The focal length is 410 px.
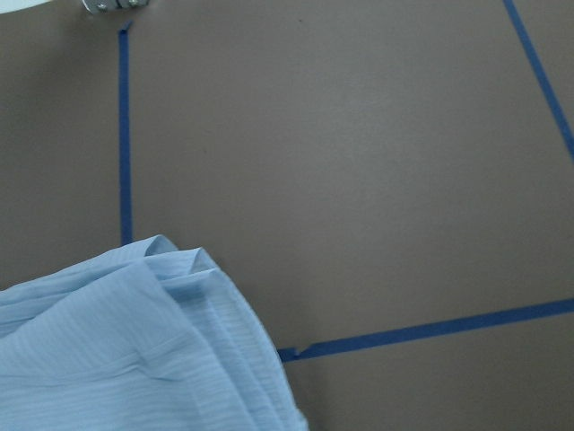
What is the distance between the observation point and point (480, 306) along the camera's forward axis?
1.048 feet

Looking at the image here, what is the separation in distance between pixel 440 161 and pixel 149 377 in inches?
11.65

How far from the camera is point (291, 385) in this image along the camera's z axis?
30.6 cm

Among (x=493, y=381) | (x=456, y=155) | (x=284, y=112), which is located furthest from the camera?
(x=284, y=112)

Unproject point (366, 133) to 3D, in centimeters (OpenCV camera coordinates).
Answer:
(7.1, -7.4, 37.8)

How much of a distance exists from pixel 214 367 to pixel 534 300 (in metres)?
0.249

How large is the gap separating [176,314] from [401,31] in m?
0.345

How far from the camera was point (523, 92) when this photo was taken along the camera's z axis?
38.8 cm

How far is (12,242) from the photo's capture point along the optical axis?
35.6 centimetres

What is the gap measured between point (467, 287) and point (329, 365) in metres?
0.124

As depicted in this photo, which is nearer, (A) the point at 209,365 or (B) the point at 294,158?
(A) the point at 209,365

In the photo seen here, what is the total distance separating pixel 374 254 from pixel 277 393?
0.130 meters

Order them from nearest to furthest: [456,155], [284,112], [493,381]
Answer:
[493,381]
[456,155]
[284,112]

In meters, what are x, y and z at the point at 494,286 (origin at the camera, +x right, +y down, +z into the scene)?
(0.162, 0.057, 0.324)

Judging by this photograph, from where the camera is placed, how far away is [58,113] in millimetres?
401

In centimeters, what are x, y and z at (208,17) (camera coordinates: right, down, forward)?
(-8.4, -20.7, 43.6)

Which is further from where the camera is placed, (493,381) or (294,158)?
(294,158)

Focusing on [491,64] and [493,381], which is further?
[491,64]

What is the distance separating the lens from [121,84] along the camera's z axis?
41.0 centimetres

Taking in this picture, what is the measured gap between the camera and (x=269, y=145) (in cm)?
37.9

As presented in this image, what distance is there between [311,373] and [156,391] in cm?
11.4

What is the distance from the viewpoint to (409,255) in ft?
1.102

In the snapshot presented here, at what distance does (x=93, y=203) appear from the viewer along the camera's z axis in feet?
1.200
